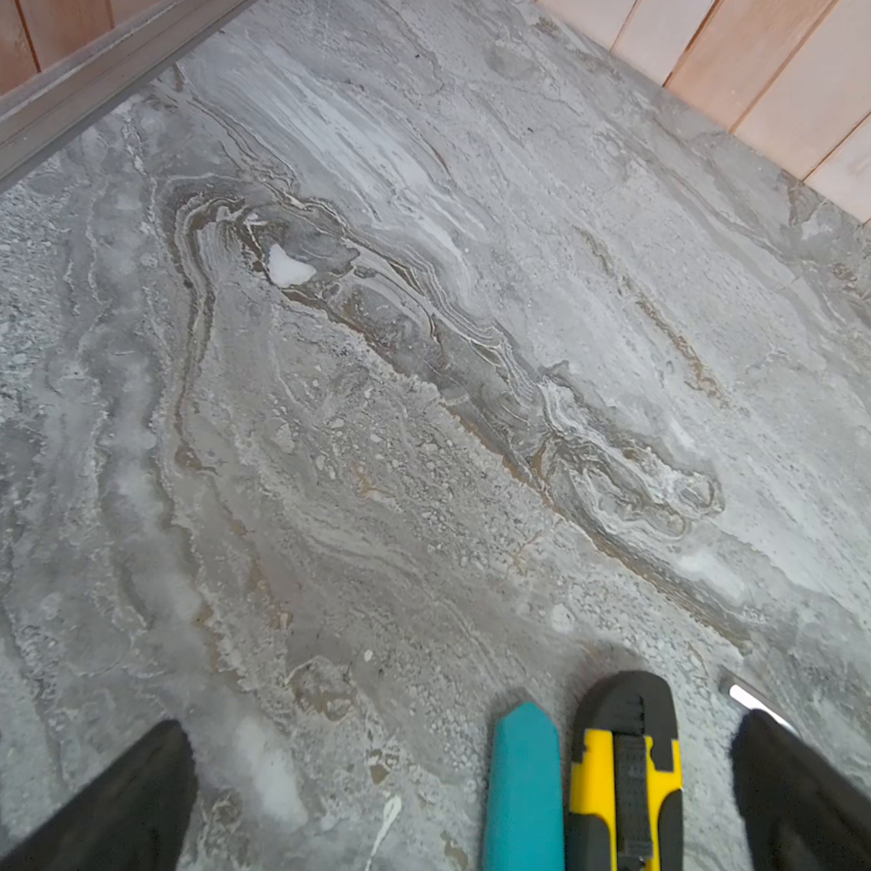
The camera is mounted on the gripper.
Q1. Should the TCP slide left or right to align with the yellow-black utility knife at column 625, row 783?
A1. Right, judging by the image.

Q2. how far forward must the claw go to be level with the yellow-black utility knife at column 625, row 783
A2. Around 0.055m to go.

